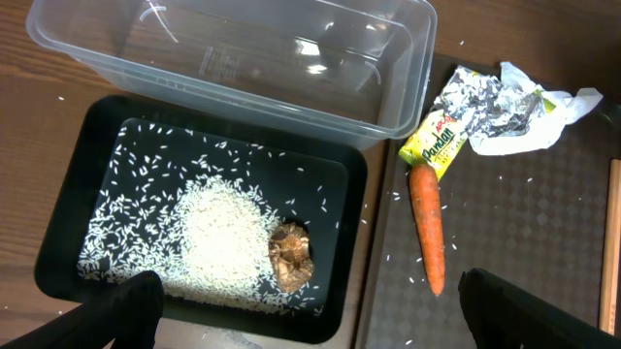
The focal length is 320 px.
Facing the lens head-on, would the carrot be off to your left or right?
left
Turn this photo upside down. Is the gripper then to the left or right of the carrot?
right
